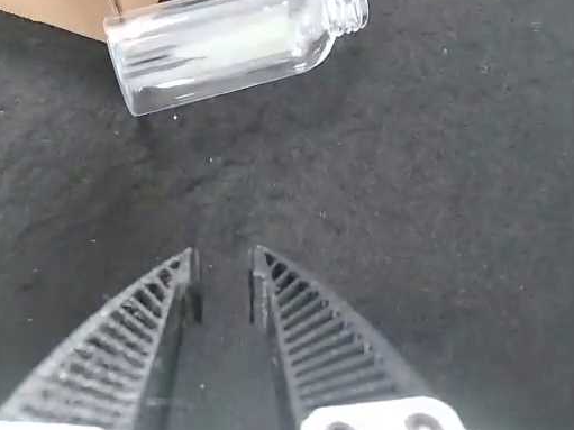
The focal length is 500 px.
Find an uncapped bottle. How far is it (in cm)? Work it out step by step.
Location: (226, 38)
Endpoints: (115, 68), (367, 5)
Size in pixels = sqrt((367 - 115)^2 + (68 - 5)^2) = 260 px
True size: about 11.1 cm
Depth = focal length * true size / size in pixels = 500 * 11.1 / 260 = 21.3 cm
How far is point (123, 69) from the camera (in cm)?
20.5
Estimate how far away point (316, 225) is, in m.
0.210
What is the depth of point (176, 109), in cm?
23.2
